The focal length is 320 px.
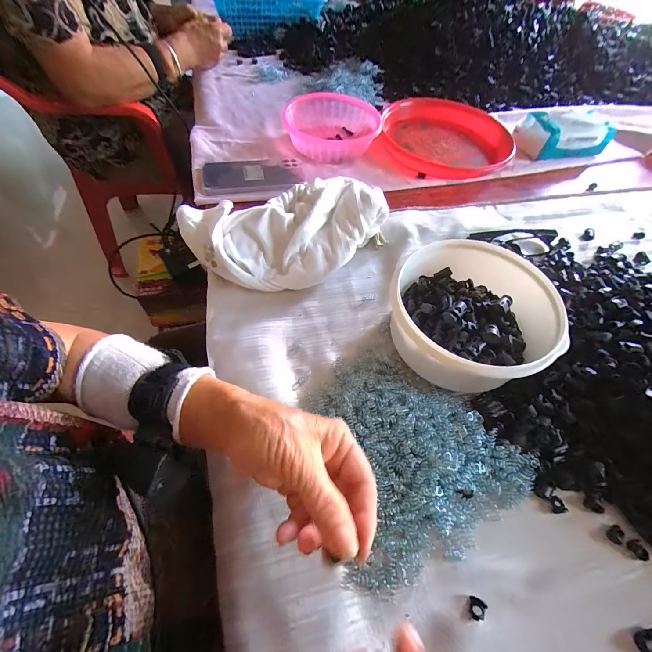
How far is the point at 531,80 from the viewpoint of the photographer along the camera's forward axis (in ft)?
2.475

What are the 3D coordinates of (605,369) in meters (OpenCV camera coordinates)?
(0.263, 0.041, 0.296)

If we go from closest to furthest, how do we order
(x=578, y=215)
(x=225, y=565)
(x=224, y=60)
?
1. (x=225, y=565)
2. (x=578, y=215)
3. (x=224, y=60)

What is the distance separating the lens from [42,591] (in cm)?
19.4

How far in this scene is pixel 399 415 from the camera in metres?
0.301

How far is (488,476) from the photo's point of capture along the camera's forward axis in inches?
11.17

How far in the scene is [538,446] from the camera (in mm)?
290

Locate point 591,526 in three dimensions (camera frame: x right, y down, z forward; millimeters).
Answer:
(234, 177, 278)

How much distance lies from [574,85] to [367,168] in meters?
0.600

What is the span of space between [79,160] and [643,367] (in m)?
1.317

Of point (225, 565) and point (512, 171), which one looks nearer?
point (225, 565)

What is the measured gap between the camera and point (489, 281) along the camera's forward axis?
1.452 feet

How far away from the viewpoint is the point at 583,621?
0.796 ft

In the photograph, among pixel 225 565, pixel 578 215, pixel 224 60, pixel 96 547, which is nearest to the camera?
pixel 96 547

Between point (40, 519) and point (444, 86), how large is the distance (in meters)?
1.070

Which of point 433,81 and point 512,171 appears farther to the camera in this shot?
point 433,81

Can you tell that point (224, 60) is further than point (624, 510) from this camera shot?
Yes

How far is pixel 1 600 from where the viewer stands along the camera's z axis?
0.567ft

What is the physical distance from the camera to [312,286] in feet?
1.349

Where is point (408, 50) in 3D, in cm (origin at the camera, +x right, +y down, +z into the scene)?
(20.3, -67.1, 77.2)

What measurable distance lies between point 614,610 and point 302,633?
0.801ft

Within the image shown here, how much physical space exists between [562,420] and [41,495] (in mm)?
408

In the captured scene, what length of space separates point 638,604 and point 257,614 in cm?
29.8
